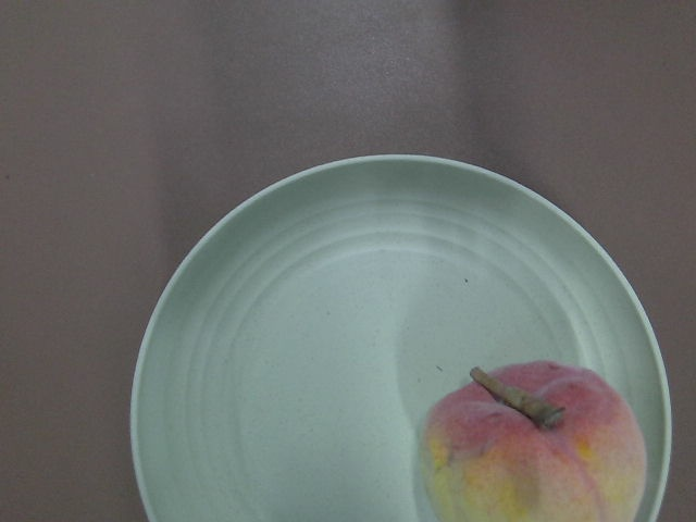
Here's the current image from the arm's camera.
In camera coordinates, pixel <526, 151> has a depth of 242 mm.
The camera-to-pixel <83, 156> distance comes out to 252 mm.
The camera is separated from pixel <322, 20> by 249 mm.
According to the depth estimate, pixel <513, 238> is 229 mm from the camera.
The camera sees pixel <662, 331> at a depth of 238 mm.
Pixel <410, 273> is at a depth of 238 mm.
